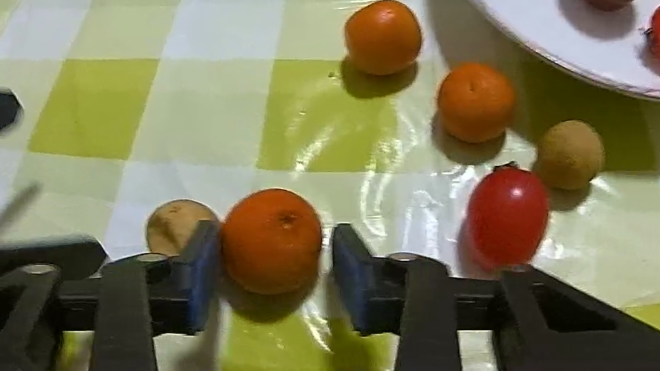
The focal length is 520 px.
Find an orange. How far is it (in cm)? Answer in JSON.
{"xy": [271, 236], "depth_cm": 13.4}
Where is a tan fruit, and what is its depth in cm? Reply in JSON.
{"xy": [571, 151], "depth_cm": 16.4}
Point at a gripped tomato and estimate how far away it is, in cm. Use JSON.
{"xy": [509, 208], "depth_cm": 15.3}
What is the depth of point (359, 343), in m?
0.159
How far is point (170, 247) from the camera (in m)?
0.166
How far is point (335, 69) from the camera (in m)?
0.228
